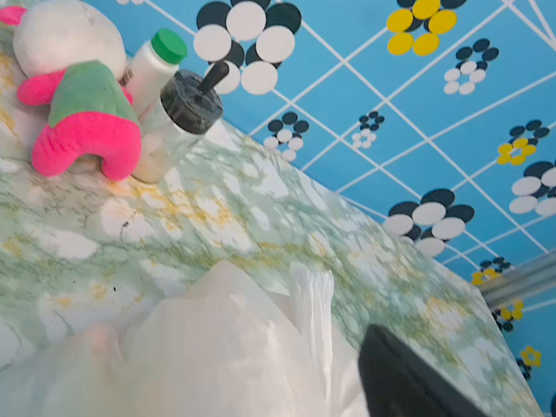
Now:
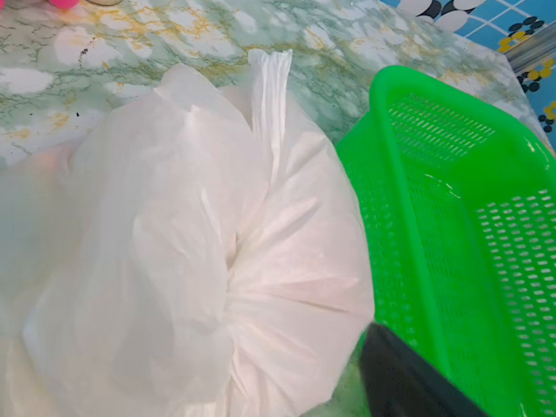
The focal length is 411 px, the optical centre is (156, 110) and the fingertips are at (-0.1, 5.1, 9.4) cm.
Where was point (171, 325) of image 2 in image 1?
out of view
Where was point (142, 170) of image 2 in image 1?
[234, 384]
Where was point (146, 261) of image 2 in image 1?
out of view
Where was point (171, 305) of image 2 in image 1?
out of view
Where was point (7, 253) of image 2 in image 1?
out of view
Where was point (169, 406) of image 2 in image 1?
out of view
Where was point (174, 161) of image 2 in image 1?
[262, 380]
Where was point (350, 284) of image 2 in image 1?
out of view
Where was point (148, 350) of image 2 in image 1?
out of view
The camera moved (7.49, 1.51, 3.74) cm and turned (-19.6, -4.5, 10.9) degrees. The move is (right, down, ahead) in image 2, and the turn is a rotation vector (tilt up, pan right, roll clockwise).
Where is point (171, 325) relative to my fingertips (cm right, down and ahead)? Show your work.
In image 1: out of view, so can't triangulate
Depth ≈ 15.4 cm
Right of the camera ≈ 0.6 cm
Down from the camera ≈ 7.5 cm
Offset = (right, down, depth) - fingertips = (0.6, 7.5, 15.4) - (-0.1, 5.1, 9.4) = (0.7, 2.4, 6.0) cm
Between the fingers? no
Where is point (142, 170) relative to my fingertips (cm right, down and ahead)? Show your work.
In image 1: (234, 384)
Lens distortion: small
Corrected for the turn = (234, 384) rotated by (19.6, 4.5, -10.9) degrees = (287, 198)
Disparity in x = 287 - 142 = 145 px
Pixels from centre = 287 - 156 = 131 px
Depth = (focal length × move right - pixels from centre × move ahead) / disparity = (411 × 7.49 - 131 × 3.74) / 145 = (3078.39 - 489.94) / 145 = 2588.45 / 145 = 17.9 cm
Right of the camera ≈ -0.6 cm
Down from the camera ≈ 2.4 cm
Offset = (right, down, depth) - fingertips = (-0.6, 2.4, 17.9) - (-0.1, 5.1, 9.4) = (-0.5, -2.7, 8.5) cm
Between the fingers? no
